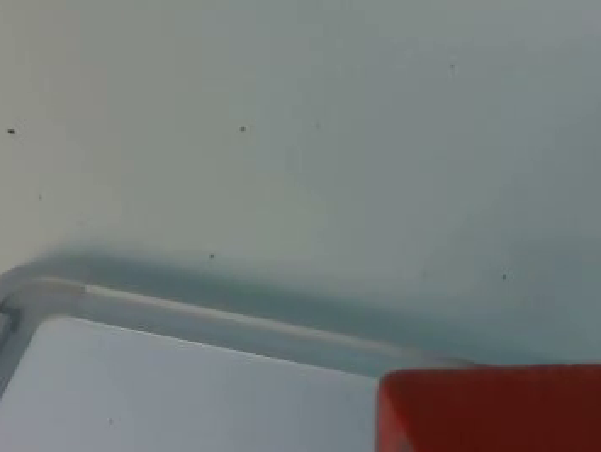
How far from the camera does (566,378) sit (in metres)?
0.118

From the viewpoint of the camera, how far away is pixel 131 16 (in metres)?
0.379

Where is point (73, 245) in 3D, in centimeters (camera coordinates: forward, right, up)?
(29.2, -6.4, -0.5)

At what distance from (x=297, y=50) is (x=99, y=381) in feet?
0.523

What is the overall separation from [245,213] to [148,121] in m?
0.053

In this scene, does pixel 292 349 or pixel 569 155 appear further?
pixel 569 155

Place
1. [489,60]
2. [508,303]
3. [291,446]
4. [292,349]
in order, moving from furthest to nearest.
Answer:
1. [489,60]
2. [508,303]
3. [292,349]
4. [291,446]

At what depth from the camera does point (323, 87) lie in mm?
350

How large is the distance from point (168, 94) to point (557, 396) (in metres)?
0.251

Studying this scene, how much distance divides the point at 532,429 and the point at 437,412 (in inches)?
0.43

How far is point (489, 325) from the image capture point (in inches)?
10.84

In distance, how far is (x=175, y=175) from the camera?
0.316m

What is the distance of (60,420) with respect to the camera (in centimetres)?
24.2

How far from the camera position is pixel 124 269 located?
0.938 feet

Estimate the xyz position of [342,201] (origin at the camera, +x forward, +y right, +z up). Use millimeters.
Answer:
(310, 12, 7)

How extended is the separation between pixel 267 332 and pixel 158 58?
13.5 centimetres

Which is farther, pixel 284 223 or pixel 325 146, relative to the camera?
pixel 325 146

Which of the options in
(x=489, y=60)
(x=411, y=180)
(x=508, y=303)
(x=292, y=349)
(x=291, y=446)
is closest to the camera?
(x=291, y=446)

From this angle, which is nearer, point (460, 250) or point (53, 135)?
point (460, 250)

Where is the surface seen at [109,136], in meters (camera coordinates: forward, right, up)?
(0.328, -0.060, 0.028)

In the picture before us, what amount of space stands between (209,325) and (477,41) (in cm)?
16.4

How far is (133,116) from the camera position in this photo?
33.7 centimetres

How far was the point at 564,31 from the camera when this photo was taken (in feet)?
1.242
